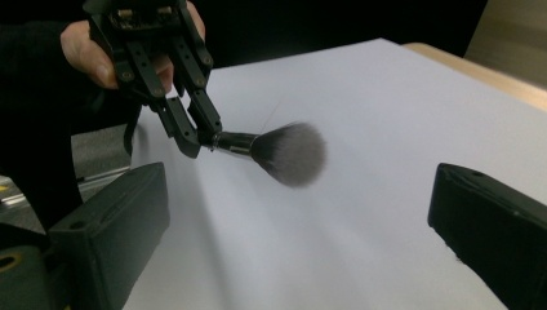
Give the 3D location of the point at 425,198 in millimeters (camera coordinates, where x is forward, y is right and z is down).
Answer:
(252, 138, 40)

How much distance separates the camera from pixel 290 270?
20.9cm

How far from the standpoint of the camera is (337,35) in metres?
0.924

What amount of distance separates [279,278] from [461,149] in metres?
0.242

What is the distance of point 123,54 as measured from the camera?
0.190 meters

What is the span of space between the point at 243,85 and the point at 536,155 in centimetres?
38.3

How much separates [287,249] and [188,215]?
0.317ft

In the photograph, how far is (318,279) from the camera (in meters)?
0.201

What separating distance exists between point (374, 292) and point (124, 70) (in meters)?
0.227

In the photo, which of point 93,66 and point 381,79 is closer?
point 93,66

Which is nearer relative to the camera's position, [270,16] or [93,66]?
[93,66]

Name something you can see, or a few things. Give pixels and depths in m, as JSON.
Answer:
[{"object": "fluffy grey bristles", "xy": [293, 154], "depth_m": 0.103}]

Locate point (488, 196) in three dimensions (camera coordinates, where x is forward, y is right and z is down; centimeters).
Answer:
(6.9, 5.4, 1.1)

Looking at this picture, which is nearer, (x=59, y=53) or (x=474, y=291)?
(x=474, y=291)

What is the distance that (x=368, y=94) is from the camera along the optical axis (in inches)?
16.11

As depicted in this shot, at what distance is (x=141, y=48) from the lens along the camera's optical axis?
0.197 m

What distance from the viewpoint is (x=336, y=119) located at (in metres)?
0.364

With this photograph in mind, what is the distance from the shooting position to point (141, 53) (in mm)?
195
